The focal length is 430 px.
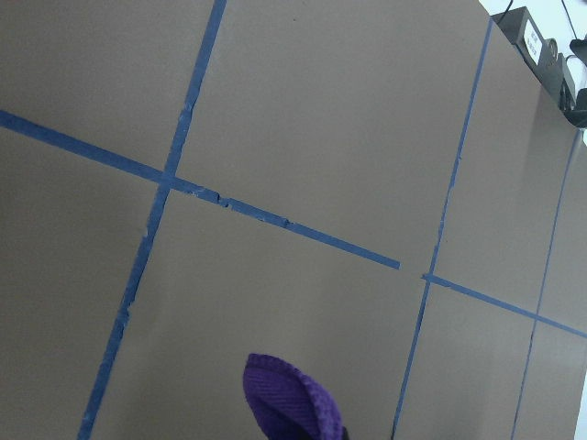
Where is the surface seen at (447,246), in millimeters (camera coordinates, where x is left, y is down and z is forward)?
(-217, 34, 606)

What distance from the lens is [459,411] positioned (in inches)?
26.30

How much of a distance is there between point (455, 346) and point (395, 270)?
205 mm

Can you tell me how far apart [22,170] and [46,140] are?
0.024 metres

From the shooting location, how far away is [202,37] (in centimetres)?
34.5

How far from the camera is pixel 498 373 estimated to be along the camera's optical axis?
29.42 inches

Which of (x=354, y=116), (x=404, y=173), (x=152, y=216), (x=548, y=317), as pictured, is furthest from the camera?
(x=548, y=317)

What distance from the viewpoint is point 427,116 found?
1.810ft

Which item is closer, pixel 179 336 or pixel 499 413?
pixel 179 336

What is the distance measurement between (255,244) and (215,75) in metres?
0.151

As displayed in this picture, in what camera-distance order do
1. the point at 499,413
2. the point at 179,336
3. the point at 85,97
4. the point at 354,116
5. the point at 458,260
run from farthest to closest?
1. the point at 499,413
2. the point at 458,260
3. the point at 354,116
4. the point at 179,336
5. the point at 85,97

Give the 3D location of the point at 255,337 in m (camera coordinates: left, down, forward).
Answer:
(0.036, 0.109, 0.403)

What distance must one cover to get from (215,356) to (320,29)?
32.8 centimetres

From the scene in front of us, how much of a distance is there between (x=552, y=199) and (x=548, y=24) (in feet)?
1.504

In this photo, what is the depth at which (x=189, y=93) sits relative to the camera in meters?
0.342

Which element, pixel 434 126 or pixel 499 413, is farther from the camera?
pixel 499 413

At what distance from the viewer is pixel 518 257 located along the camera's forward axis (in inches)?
29.98

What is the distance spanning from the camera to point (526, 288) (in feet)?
2.602

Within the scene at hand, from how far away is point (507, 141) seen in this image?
2.293ft

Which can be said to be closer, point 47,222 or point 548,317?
point 47,222

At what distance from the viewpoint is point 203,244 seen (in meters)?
0.360

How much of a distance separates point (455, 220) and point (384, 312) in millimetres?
188

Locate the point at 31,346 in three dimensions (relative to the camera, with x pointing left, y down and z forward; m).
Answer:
(0.176, 0.083, 0.285)
